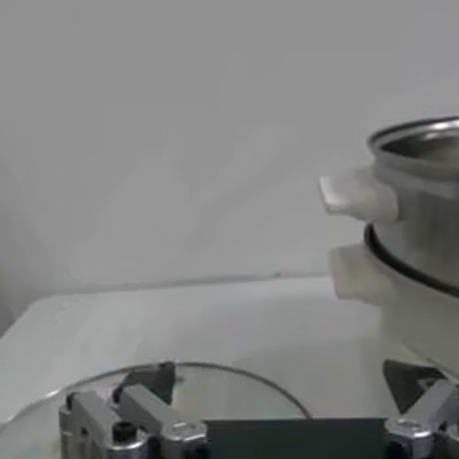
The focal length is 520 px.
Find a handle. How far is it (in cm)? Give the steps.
Location: (356, 197)
Edge pixels: (321, 194), (396, 194)
Size in the image = 396 - 321 = 75 px
Real size ≈ 4.8 cm
Distance from the camera = focal length * real size / size in the image = 520 * 4.8 / 75 = 33.3 cm
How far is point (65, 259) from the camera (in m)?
0.696
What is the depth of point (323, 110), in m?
0.632
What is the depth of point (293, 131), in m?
0.640
